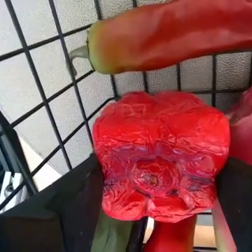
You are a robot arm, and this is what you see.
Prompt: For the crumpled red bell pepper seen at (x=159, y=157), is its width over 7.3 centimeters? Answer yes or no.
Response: No

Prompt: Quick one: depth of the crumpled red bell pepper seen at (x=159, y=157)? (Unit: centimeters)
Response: 9.2 centimeters

